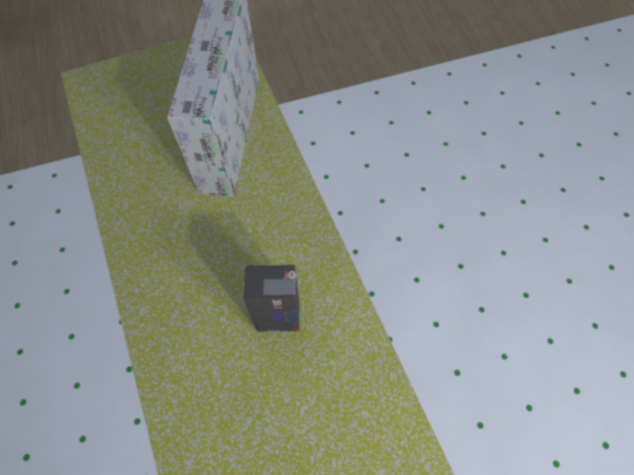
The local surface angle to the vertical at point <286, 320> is 0°.
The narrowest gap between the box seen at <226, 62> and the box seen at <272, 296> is 11.7 centimeters.
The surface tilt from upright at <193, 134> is 0°.
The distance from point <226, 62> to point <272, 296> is 20.9 centimeters.
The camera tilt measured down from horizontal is 64°.
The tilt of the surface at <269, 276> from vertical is 90°.
